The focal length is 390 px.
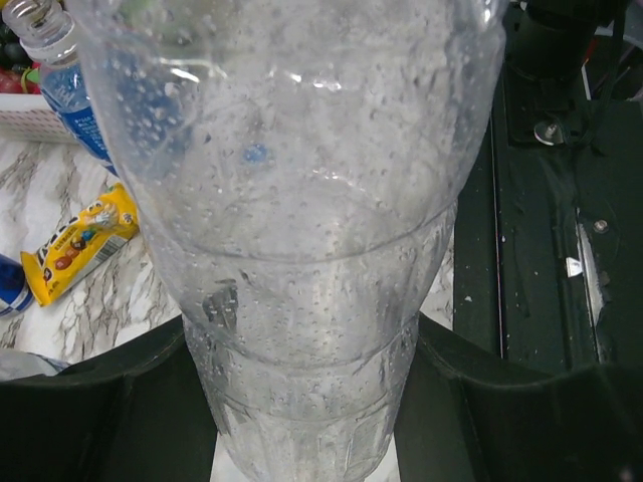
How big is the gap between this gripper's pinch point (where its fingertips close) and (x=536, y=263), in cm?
24.1

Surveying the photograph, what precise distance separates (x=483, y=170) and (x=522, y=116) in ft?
0.217

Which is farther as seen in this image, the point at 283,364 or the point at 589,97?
the point at 589,97

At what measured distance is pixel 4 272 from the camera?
334mm

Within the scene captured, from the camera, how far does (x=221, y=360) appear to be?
0.073m

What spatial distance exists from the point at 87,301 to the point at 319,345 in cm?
36.0

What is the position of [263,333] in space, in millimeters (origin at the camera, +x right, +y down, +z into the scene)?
(-10, 14, 63)

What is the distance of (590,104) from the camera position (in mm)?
364

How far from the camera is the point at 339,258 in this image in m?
0.055

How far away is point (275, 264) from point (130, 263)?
1.167 feet

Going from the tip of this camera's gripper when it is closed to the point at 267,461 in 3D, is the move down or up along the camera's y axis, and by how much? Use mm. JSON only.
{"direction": "down", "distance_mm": 36}

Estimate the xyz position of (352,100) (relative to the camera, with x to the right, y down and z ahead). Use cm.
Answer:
(0.3, -1.7, 4.7)

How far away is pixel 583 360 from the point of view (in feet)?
0.906

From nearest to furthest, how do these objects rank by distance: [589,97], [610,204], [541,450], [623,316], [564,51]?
[541,450], [623,316], [610,204], [564,51], [589,97]

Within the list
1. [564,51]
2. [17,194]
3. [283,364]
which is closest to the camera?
[283,364]

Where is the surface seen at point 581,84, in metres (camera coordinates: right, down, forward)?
(0.247, -0.154, 0.373)

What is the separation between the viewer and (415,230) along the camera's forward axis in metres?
0.059

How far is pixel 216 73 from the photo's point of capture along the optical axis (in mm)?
46

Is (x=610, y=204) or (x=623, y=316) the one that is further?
(x=610, y=204)

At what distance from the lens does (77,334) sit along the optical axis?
0.340 meters

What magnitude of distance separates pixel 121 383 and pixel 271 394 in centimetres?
2.6

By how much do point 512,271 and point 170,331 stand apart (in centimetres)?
28.7

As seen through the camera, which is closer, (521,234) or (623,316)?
(623,316)

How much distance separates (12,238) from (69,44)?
0.283 meters

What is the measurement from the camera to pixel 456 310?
30.8 cm

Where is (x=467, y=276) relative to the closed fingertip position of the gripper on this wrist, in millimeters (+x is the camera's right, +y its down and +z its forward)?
(123, 6, 171)

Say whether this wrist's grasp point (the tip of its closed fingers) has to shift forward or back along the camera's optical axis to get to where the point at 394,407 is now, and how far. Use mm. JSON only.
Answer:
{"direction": "back", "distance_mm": 56}
